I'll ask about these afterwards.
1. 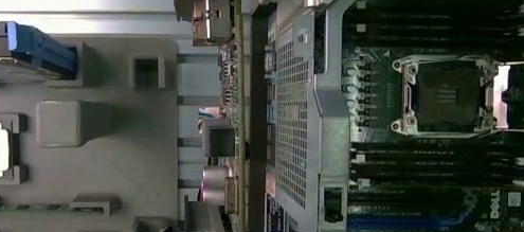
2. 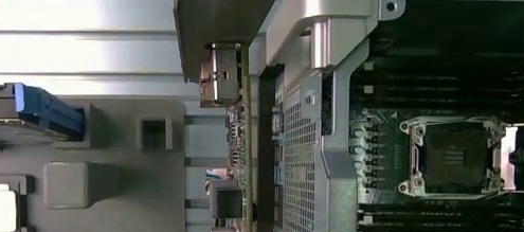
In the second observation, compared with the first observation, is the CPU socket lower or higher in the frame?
lower
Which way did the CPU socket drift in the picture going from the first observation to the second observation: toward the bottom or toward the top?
toward the bottom
